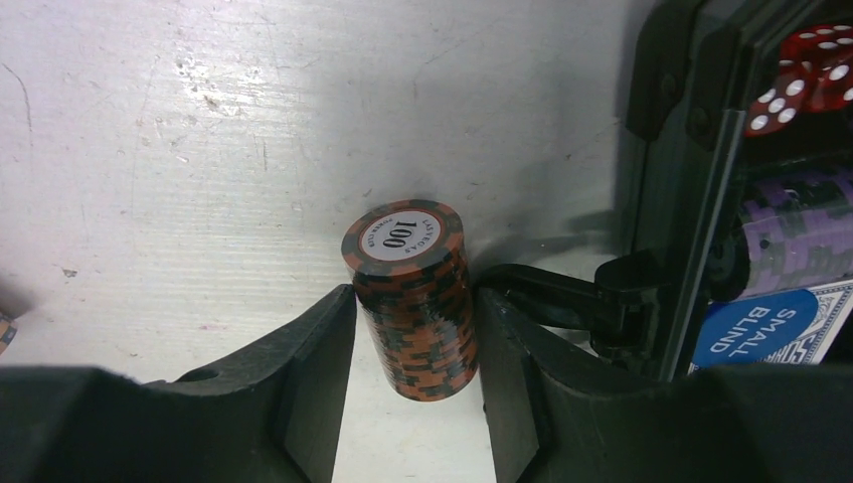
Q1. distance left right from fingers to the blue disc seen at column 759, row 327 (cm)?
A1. right 13.2cm

